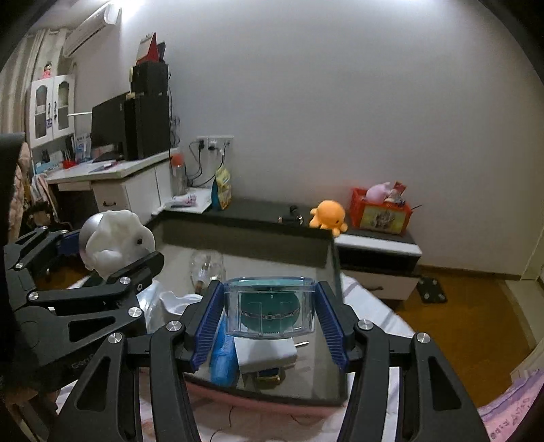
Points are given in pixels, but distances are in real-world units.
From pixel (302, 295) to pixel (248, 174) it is 1210 millimeters.
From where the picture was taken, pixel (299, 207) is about 1214 millimeters away.
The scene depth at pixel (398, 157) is 1003 millimeters.
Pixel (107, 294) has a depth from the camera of 88 millimeters.
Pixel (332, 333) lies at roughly 78 millimeters from the camera.
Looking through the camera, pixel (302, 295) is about 102 millimeters away.
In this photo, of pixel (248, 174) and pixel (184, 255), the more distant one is pixel (248, 174).
